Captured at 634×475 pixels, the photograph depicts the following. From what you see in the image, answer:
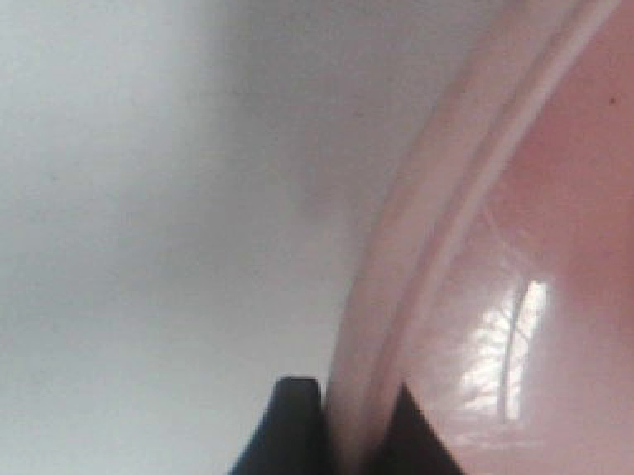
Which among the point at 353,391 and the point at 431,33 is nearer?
the point at 353,391

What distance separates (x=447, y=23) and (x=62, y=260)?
0.269ft

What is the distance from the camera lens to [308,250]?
0.158 m

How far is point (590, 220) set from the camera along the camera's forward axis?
0.393 feet

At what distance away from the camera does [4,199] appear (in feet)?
0.454

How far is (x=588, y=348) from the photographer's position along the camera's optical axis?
128mm

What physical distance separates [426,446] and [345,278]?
0.069 m

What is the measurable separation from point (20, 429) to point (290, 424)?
2.85 inches

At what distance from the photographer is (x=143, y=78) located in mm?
139

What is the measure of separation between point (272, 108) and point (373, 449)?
7.3cm

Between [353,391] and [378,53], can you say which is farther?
[378,53]

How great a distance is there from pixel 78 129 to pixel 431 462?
0.082 metres

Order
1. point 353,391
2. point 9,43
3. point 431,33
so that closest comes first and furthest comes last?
1. point 353,391
2. point 9,43
3. point 431,33

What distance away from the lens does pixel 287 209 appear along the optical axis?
0.507 feet

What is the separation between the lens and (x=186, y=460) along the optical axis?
0.163 meters

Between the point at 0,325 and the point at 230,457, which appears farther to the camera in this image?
the point at 230,457

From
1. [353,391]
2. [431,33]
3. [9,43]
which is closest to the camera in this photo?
[353,391]

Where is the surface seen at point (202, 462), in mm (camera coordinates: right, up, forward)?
(-22, -44, 164)

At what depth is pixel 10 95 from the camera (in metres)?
0.134

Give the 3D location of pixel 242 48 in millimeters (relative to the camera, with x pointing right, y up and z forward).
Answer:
(-13, 33, 143)

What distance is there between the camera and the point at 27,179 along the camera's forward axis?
0.454ft

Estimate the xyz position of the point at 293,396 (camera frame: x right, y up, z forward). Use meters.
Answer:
(-0.003, -0.021, 0.108)
